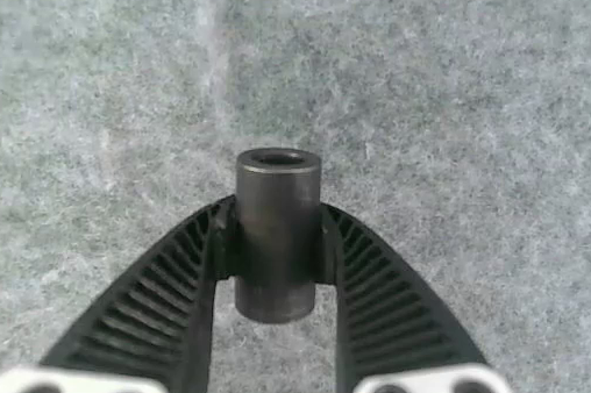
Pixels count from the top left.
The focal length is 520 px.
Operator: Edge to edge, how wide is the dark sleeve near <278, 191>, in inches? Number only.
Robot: 0.8
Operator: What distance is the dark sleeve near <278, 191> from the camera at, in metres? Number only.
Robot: 0.116
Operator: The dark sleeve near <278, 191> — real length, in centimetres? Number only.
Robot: 4.1
